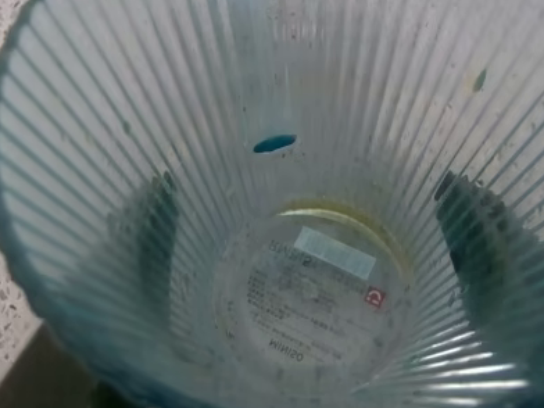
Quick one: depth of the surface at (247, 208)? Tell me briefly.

Maybe 16.0 cm.

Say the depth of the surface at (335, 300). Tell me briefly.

It's about 15.4 cm away.

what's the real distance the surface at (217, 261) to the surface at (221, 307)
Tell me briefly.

Looks like 1.6 cm.

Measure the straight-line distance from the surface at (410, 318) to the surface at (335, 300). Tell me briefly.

approx 2.5 cm

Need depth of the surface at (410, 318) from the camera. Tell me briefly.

It's 14.8 cm away.

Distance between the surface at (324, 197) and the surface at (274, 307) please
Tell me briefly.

approx 4.3 cm

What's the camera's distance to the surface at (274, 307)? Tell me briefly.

15.6 cm.

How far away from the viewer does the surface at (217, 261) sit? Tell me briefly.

About 15.5 cm from the camera.

